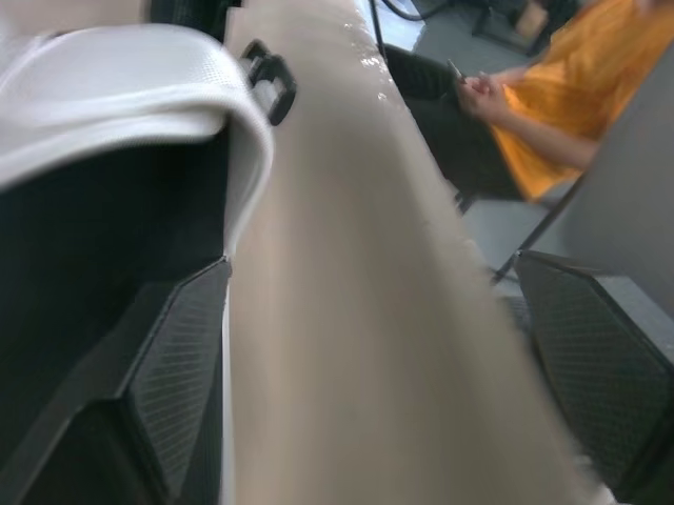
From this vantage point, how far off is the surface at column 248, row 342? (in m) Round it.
0.15 m
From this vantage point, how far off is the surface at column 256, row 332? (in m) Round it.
0.15 m
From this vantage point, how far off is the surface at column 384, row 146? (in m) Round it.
0.27 m
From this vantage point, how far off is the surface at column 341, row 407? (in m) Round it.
0.15 m
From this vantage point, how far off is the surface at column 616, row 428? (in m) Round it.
0.07 m
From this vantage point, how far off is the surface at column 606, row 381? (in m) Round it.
0.07 m
